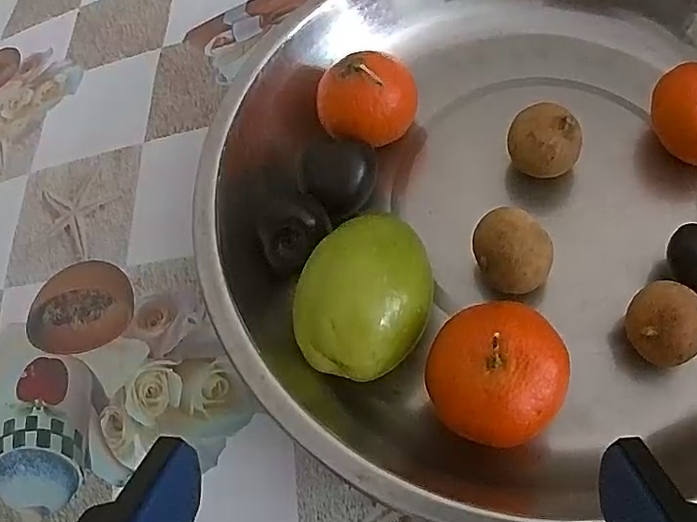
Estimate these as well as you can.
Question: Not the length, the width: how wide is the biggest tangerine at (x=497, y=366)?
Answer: 3.8 cm

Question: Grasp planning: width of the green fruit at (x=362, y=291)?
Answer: 3.8 cm

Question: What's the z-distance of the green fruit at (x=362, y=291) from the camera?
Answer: 15.9 cm

